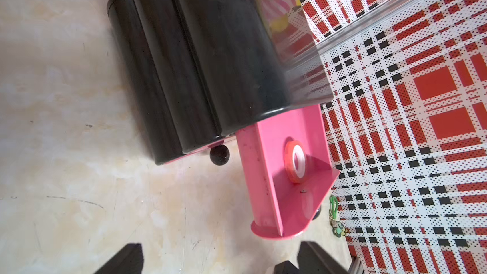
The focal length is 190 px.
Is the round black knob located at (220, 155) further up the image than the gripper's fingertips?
yes
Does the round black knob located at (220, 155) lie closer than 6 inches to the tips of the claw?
no
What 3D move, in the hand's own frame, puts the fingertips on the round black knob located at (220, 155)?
right 0.1 inches, down 2.2 inches, forward 7.2 inches
